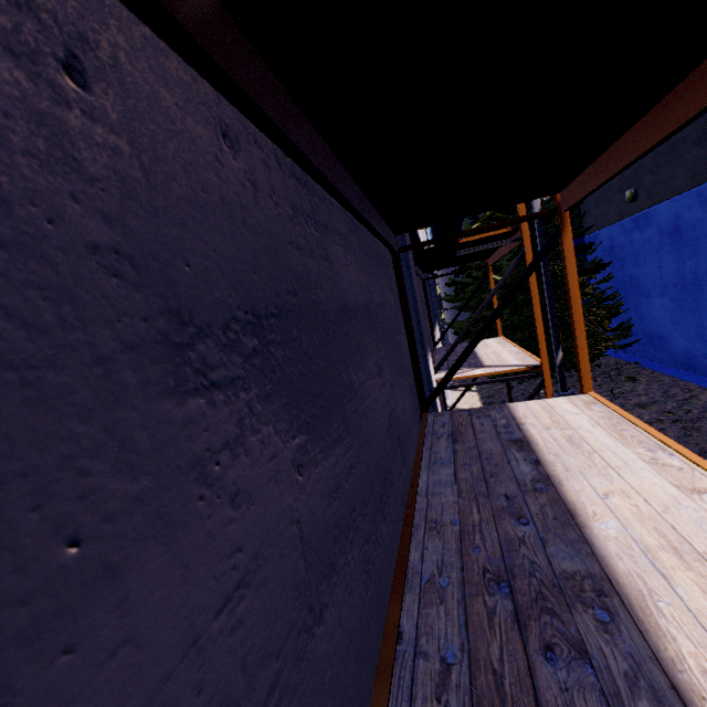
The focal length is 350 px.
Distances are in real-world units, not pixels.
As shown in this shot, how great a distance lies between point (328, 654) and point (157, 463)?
3.15 feet

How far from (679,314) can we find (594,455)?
11303mm

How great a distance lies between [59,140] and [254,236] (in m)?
0.59

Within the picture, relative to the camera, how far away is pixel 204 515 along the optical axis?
2.39ft

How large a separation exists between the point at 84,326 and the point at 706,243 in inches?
506

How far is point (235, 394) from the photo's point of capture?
2.95 ft

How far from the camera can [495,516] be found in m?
2.11

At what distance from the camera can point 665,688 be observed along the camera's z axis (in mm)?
1104

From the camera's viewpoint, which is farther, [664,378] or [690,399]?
[664,378]

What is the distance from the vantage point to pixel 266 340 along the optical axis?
110 centimetres

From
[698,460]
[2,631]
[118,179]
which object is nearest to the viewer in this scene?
[2,631]

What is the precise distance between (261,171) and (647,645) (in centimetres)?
215

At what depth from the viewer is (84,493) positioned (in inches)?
20.2

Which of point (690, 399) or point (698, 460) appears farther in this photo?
point (690, 399)

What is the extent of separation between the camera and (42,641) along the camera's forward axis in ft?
1.44

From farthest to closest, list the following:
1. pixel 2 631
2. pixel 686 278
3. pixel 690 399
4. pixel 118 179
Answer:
1. pixel 686 278
2. pixel 690 399
3. pixel 118 179
4. pixel 2 631

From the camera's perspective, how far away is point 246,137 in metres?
1.20

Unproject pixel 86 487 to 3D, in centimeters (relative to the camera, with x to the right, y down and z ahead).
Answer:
(-39, 20, 52)

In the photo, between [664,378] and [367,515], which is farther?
[664,378]

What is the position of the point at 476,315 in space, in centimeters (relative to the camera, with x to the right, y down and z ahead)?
(200, -62, 573)

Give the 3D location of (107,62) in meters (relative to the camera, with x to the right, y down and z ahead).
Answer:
(-0.48, -0.56, 0.69)

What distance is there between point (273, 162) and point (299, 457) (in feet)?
3.67

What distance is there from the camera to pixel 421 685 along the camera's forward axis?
1257 millimetres
